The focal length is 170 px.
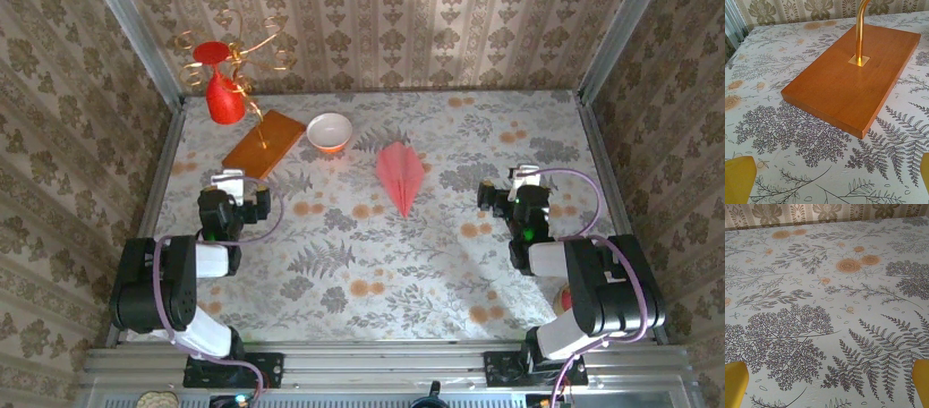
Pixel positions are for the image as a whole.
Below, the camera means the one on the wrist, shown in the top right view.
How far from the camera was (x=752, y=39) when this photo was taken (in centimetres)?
37.6

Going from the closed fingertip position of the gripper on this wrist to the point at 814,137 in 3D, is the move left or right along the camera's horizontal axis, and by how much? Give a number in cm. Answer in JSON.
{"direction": "left", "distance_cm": 2.1}

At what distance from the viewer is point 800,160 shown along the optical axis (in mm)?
173

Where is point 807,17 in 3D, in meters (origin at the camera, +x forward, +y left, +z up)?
(0.416, 0.049, 0.213)

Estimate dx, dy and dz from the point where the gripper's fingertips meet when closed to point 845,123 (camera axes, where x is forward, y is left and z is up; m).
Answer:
(0.081, -0.014, 0.012)

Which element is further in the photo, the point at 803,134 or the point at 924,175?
the point at 803,134

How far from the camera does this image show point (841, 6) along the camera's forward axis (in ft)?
1.29

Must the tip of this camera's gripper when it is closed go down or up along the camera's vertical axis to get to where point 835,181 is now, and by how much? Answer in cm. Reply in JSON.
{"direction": "down", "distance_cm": 4.0}

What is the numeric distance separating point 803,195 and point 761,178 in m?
0.05

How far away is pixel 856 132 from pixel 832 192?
0.202 feet

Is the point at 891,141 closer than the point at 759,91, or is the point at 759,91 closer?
the point at 891,141

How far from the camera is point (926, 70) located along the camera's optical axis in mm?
233

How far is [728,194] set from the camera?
7.5 centimetres

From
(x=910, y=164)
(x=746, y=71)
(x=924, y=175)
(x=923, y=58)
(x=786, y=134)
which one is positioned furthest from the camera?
(x=746, y=71)

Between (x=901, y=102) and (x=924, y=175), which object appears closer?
(x=924, y=175)

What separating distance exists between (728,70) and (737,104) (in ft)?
0.34

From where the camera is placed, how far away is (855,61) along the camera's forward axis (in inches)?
9.45

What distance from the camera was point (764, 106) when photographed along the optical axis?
0.760 ft

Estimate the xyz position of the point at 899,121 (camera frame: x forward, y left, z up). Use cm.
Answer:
(18.6, -8.4, -2.2)

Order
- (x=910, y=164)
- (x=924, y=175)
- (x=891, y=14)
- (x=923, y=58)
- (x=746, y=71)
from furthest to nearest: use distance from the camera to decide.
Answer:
(x=891, y=14) → (x=746, y=71) → (x=923, y=58) → (x=910, y=164) → (x=924, y=175)

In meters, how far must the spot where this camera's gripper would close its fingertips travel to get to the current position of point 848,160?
0.08

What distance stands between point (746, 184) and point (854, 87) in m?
0.15

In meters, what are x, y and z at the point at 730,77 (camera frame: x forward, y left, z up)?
(0.291, 0.166, 0.043)

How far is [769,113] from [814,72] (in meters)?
0.08

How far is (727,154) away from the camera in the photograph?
19.1 centimetres

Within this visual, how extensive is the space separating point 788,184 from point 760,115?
4.01 inches

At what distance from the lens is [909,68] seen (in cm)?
24.1
